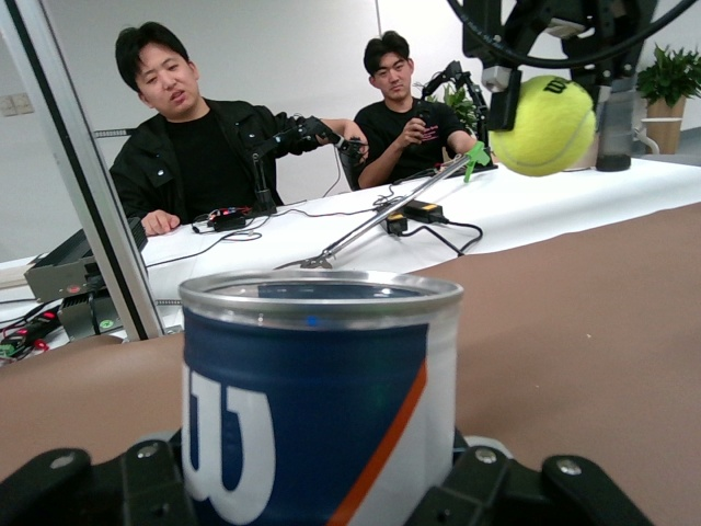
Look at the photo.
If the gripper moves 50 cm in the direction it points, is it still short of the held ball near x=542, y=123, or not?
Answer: No.
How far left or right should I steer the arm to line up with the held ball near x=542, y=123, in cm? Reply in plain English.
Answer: For the fingers to line up with the held ball near x=542, y=123, the hand should shift 16.5 cm to the right.
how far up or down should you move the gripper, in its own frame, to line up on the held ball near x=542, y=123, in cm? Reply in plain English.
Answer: The gripper's vertical error to the held ball near x=542, y=123, expressed in its own frame, is 16.4 cm up.
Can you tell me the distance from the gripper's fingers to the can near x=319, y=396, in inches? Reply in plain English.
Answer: From the end effector fingertips to the can near x=319, y=396 it is 3.5 in.
